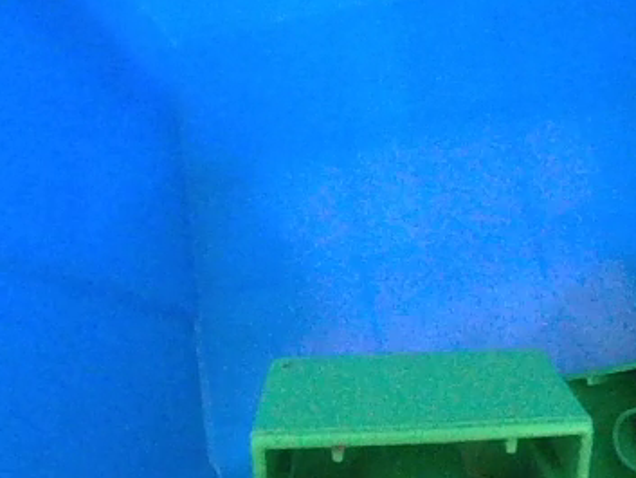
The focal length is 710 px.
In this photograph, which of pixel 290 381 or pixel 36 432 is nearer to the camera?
pixel 290 381

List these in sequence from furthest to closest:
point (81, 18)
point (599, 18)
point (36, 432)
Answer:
point (599, 18)
point (81, 18)
point (36, 432)

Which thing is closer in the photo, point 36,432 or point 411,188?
point 36,432

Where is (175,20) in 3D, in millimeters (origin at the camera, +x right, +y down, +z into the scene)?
(-34, -53, 183)

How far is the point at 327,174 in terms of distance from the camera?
17.9 cm

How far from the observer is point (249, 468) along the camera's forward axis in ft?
0.547

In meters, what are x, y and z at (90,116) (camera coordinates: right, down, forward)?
(-0.044, -0.024, 0.149)

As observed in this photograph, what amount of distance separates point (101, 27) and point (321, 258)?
69 mm

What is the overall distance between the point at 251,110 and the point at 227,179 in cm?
1.9

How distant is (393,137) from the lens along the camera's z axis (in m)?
0.178

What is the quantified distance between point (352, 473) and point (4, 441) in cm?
5.8

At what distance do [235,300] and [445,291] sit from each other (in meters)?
0.052

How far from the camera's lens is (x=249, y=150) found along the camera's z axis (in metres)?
0.185

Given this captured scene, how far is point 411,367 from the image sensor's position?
80mm

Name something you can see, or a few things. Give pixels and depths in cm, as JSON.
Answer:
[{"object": "blue tray", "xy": [90, 229], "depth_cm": 14.1}, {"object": "green lego", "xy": [424, 410], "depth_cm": 6.9}]

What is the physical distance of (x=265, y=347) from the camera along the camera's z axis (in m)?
0.173

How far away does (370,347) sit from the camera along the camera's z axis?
16.7 cm

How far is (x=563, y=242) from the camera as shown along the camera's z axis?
163 millimetres
